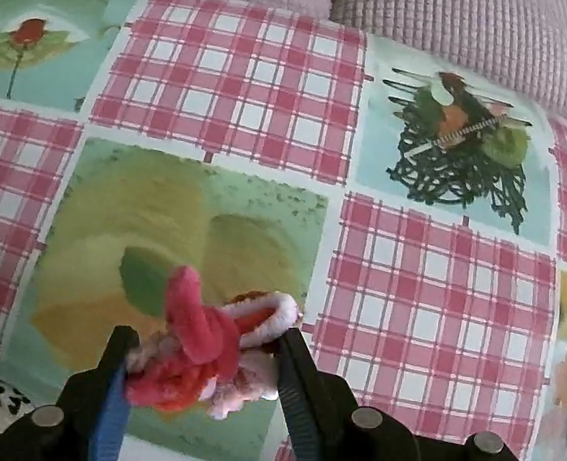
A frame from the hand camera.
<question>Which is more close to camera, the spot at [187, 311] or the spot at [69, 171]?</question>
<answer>spot at [187, 311]</answer>
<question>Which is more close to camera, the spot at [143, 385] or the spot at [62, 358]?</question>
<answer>spot at [143, 385]</answer>
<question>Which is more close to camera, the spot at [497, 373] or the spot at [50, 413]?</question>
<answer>spot at [50, 413]</answer>
